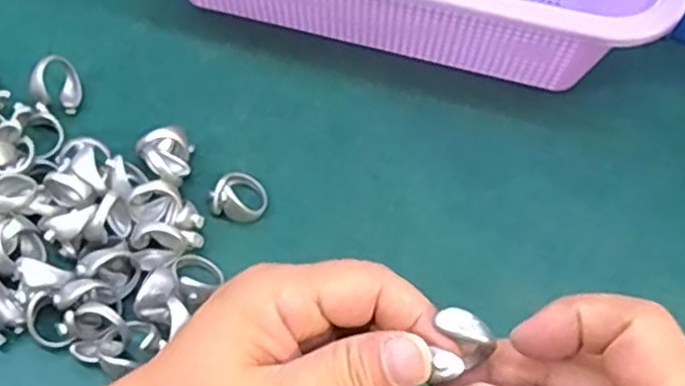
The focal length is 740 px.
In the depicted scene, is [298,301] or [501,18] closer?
[298,301]

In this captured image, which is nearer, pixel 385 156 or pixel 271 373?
pixel 271 373

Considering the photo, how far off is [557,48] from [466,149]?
0.06 meters

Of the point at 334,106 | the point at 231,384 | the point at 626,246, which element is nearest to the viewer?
the point at 231,384

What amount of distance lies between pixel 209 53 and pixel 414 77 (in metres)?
0.11

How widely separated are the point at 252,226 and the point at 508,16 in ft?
0.50

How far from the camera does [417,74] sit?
0.40 meters

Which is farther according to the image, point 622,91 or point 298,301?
point 622,91

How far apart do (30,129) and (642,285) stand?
301mm

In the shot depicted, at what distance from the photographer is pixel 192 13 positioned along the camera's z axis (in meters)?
0.42

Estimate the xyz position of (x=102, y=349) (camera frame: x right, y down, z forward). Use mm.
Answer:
(-102, 66, 301)

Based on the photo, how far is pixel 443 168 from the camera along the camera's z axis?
37.0cm

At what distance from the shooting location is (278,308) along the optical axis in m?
0.23

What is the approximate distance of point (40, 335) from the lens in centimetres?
30.1

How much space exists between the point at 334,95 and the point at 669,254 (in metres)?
0.18

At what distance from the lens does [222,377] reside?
219 mm

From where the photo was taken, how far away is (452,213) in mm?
357

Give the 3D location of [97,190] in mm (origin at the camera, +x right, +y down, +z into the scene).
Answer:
(-112, -1, 326)

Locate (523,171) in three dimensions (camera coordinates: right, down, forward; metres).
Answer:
(0.087, -0.010, 0.371)

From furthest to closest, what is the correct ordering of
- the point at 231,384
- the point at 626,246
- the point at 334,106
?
1. the point at 334,106
2. the point at 626,246
3. the point at 231,384

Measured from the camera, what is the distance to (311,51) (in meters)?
0.41

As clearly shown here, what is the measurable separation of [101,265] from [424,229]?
0.488ft

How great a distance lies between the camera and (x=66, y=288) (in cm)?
30.0
